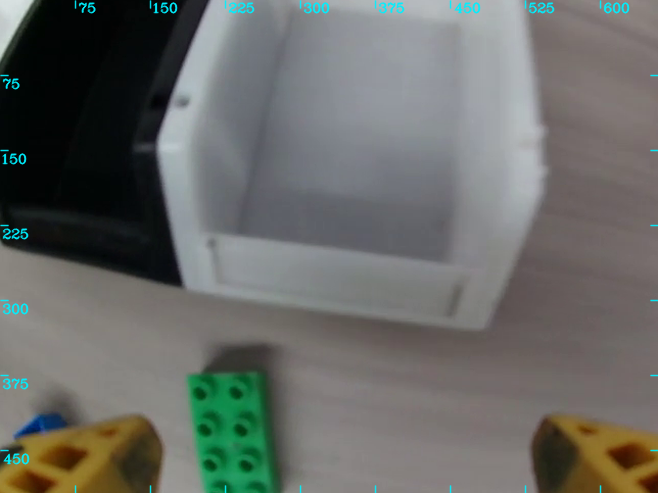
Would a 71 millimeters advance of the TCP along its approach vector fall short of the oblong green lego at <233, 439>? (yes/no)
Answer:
no
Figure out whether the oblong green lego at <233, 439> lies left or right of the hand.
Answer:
For the oblong green lego at <233, 439>, it's left.
